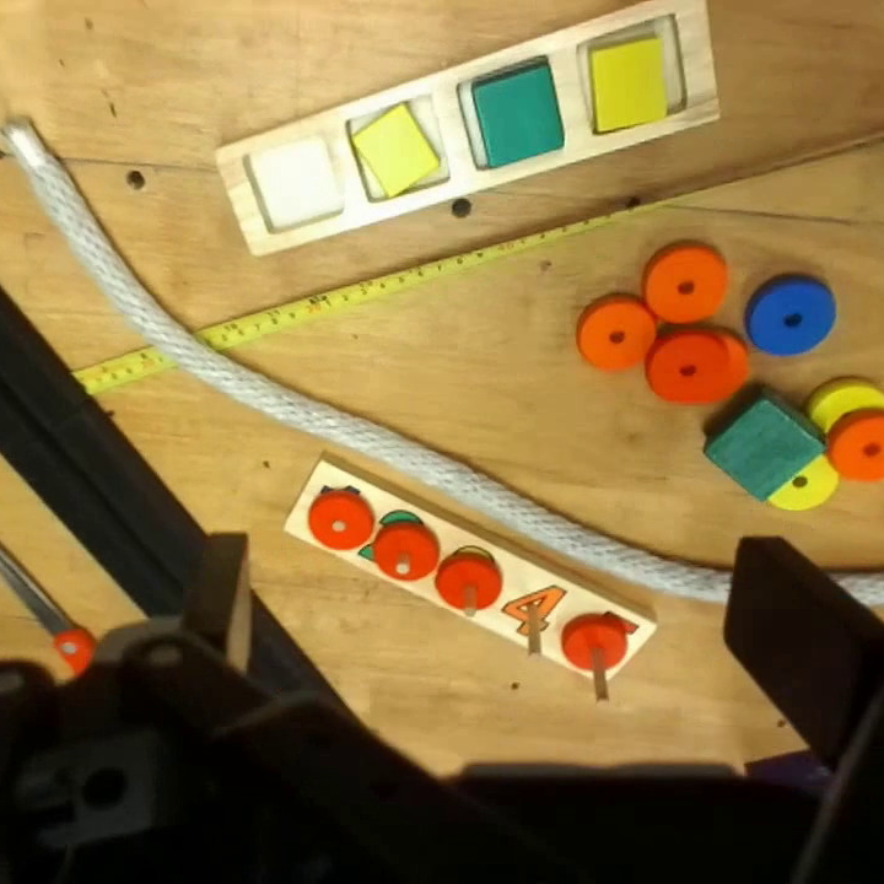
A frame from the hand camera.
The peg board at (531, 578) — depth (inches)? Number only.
20.0

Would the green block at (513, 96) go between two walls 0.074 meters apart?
yes

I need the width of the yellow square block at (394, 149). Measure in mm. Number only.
28

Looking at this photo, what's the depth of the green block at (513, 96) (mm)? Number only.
372

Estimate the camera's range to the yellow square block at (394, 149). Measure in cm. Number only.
40.2

